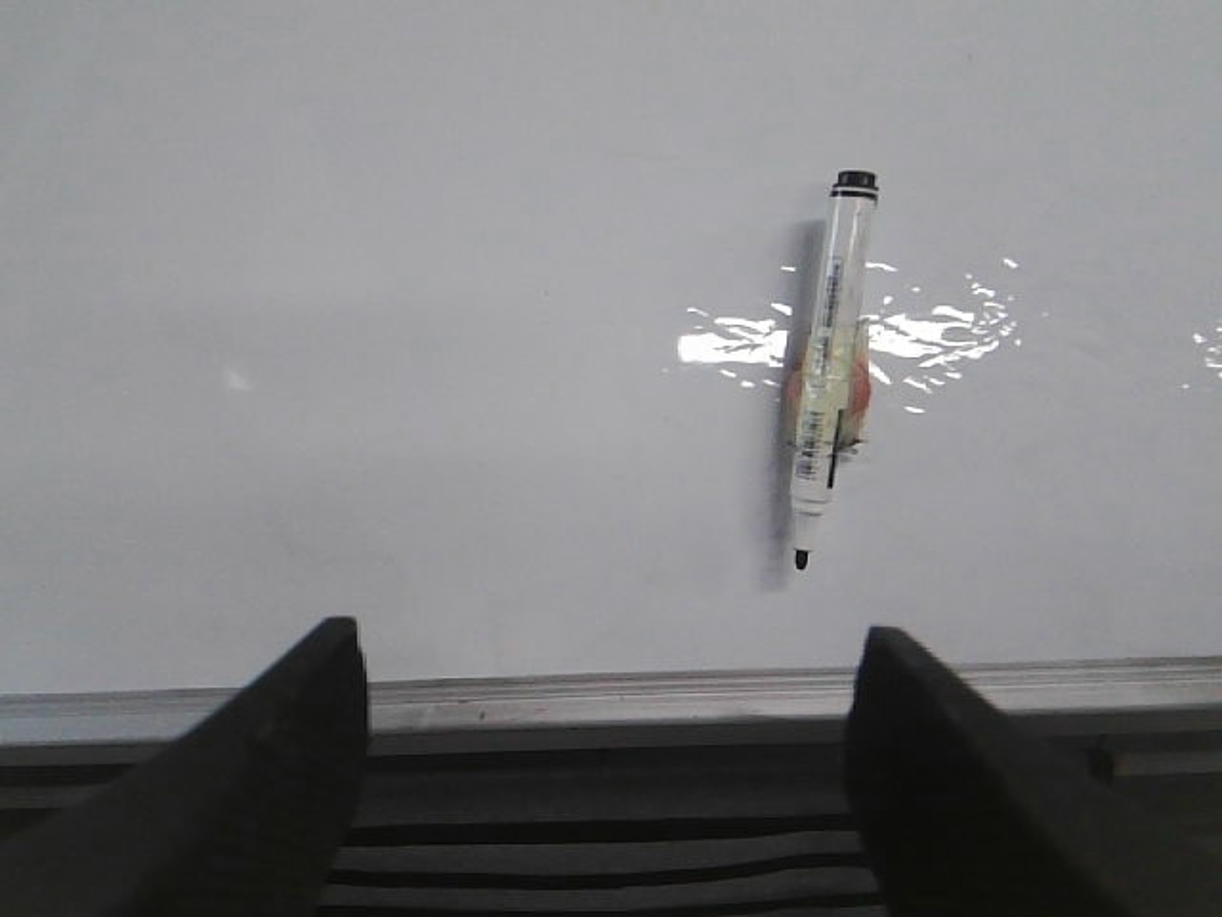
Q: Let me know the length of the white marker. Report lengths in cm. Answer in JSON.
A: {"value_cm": 13.7}
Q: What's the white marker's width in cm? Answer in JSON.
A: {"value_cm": 1.7}
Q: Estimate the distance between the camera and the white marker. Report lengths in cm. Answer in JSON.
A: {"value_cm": 31.0}
